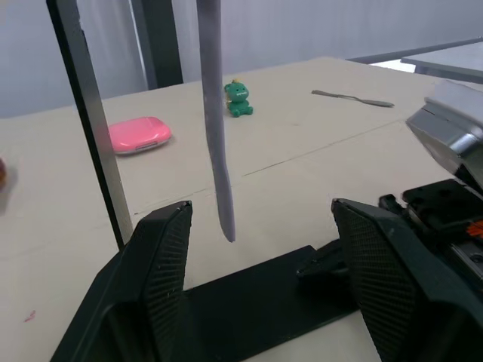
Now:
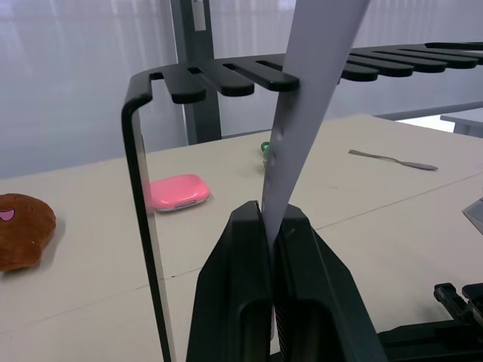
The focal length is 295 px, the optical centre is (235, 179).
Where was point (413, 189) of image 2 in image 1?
[371, 124]
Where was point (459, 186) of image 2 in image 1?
hidden
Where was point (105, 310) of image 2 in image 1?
[68, 248]
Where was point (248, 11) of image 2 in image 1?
out of view
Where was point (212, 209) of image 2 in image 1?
[174, 150]
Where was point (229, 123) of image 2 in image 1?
[190, 67]
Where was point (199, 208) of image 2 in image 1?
[161, 150]
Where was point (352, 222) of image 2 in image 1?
[312, 156]
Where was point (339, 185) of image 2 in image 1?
[301, 123]
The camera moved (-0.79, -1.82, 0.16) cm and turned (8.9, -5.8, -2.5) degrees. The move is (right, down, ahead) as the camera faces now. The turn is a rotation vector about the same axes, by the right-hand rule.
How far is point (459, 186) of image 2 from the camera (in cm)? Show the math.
Match in image 1: hidden, so can't triangulate
Depth by eye: about 37.7 cm
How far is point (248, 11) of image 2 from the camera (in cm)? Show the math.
Match in image 1: out of view, so can't triangulate
Depth by eye: about 74.6 cm
